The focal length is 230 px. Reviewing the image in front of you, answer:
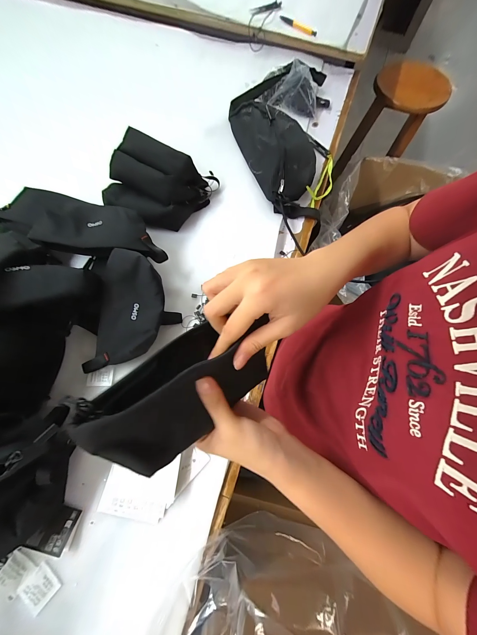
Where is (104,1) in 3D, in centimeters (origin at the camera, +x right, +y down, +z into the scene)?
(-39.3, -93.0, 68.5)

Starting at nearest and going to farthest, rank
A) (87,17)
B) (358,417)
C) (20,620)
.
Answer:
(358,417), (20,620), (87,17)

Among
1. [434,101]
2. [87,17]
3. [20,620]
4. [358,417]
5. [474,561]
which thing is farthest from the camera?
[434,101]

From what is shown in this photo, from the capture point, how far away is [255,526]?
1.151 feet

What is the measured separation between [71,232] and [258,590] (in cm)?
56.1

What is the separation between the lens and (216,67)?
67.5 cm

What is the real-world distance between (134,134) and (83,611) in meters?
0.772

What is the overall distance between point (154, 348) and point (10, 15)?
127.6 centimetres

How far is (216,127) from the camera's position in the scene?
0.870 meters

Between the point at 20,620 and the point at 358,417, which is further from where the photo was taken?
the point at 20,620

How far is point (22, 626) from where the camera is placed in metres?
0.307

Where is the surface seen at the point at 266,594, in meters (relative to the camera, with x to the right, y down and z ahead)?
(0.033, 0.321, 0.270)

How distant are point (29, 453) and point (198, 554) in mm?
252

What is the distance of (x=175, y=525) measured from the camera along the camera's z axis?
0.335 meters

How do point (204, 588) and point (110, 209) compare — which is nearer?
point (204, 588)

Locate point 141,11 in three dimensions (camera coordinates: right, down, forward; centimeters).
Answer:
(-27.8, -88.0, 66.9)

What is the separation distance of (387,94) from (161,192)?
101.9 cm

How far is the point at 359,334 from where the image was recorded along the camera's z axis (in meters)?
0.287

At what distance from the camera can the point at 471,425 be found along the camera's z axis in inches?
5.89

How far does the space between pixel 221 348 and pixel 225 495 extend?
286 millimetres

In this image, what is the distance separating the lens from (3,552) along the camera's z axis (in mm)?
282

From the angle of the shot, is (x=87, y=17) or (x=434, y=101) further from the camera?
(x=434, y=101)

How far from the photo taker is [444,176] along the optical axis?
78.4 centimetres
